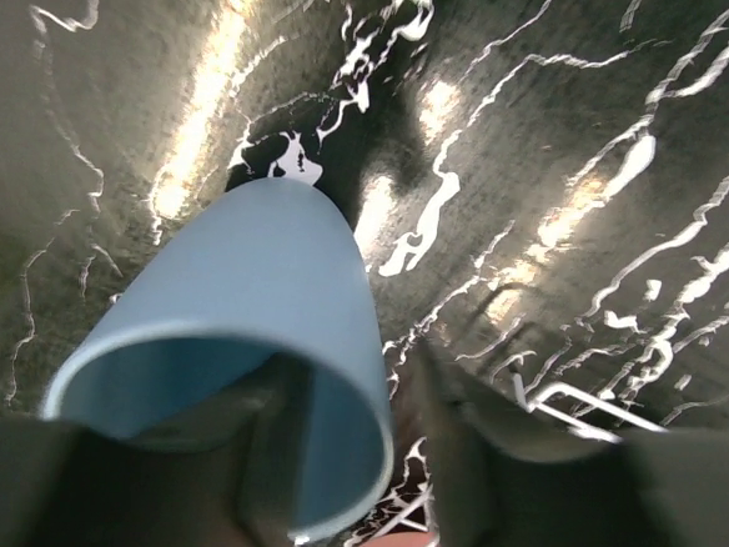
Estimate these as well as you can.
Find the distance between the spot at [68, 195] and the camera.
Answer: about 18.7 centimetres
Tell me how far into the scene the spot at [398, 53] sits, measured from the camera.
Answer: about 16.0 centimetres
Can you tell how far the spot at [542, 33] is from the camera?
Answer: about 15.7 centimetres
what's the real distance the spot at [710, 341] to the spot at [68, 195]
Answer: about 29.3 centimetres
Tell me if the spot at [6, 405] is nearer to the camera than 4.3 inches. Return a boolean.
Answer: false
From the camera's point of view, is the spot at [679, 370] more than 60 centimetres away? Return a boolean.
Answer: false
